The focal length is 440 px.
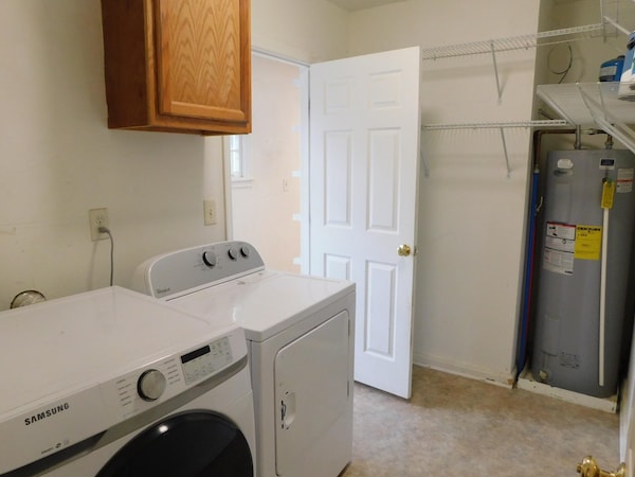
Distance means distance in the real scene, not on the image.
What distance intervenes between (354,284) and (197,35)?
1.14 metres

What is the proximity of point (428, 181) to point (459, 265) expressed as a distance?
0.58m

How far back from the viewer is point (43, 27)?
1.39 meters

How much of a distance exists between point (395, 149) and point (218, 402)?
69.6 inches

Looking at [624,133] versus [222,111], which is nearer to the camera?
[624,133]

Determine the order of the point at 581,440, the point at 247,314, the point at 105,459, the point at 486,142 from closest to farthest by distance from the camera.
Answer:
the point at 105,459, the point at 247,314, the point at 581,440, the point at 486,142

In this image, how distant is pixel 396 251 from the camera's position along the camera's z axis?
8.27 ft

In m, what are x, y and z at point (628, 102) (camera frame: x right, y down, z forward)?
(0.59, -0.26, 0.83)

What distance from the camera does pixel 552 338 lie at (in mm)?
2644

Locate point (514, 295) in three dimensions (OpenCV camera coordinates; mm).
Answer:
(1203, 345, 2675)

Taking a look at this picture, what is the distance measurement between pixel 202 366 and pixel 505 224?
216 centimetres

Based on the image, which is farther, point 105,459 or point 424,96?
point 424,96

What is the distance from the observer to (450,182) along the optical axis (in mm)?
2790

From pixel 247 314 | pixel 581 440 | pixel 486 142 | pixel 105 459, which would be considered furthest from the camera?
pixel 486 142

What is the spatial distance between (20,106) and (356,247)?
183 centimetres

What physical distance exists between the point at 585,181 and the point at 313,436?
2.01 m

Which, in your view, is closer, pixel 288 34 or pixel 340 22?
pixel 288 34

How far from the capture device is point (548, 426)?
92.5 inches

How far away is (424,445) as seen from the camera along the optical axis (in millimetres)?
2188

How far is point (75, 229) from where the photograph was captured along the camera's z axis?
1529mm

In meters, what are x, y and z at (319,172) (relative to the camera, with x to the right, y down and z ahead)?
(0.01, -0.42, 2.76)

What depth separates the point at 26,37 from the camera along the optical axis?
4.45ft

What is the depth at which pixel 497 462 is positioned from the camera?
2071 millimetres
